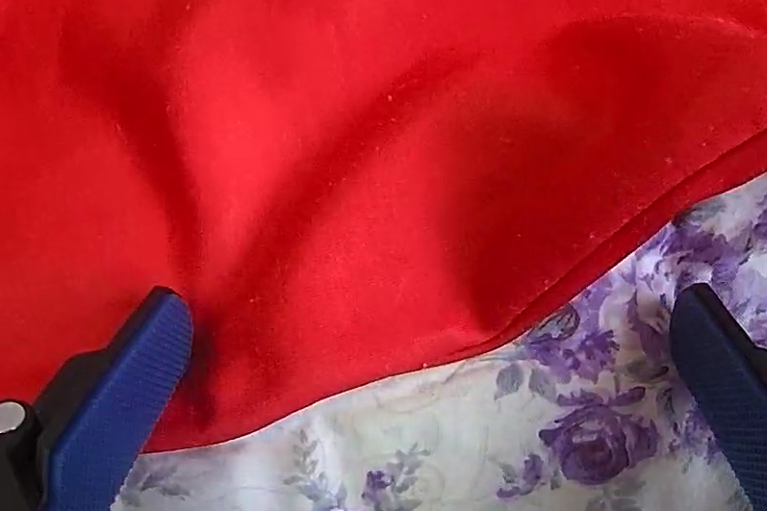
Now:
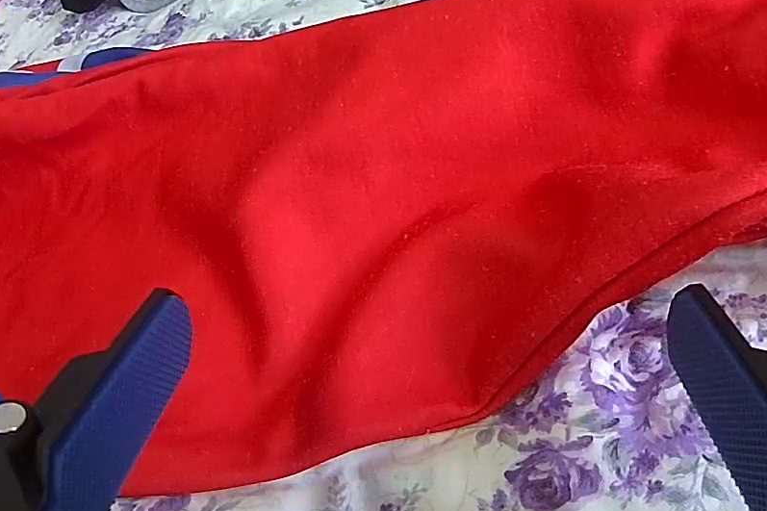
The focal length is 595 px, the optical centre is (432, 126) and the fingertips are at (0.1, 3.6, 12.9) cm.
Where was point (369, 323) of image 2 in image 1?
[341, 219]
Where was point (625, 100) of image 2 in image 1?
out of view
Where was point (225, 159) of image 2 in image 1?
out of view
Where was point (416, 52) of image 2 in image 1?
out of view
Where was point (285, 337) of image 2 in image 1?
[226, 237]
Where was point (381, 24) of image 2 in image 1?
out of view
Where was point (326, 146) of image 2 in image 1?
out of view
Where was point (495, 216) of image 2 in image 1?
[513, 72]
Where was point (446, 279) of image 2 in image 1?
[447, 158]
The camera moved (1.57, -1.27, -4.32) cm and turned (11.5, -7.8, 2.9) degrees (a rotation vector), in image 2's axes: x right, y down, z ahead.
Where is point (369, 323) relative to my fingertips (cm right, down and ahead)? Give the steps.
Match in image 1: (341, 219)
Lens distortion: small
Without the rotation = (341, 219) rotated by (-11.5, 7.8, -2.9) degrees = (428, 348)
Parallax in x = 428 - 369 = 59 px
Pixels from centre = 428 - 432 = -4 px
Depth = (focal length · move right - pixels from centre · move ahead) / parallax = (595 · 1.57 - (-4) · (-4.32)) / 59 = (934.15 - 17.28) / 59 = 916.87 / 59 = 15.5 cm
Right of the camera ≈ -1.7 cm
Down from the camera ≈ 5.4 cm
From the fingertips = (right, down, depth) - fingertips = (-1.7, 5.4, 15.5) - (0.1, 3.6, 12.9) = (-1.8, 1.8, 2.6) cm
If I closed now, would that point be between the fingertips? no
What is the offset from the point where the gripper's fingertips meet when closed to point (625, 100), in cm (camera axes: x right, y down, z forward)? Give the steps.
Match in image 1: out of view, so can't triangulate
Depth by eye ≈ 16.5 cm
Right of the camera ≈ 5.5 cm
Down from the camera ≈ -0.8 cm
From the fingertips = (right, down, depth) - fingertips = (5.5, -0.8, 16.5) - (0.1, 3.6, 12.9) = (5.4, -4.4, 3.6) cm
If I closed now, would that point be between the fingertips? no
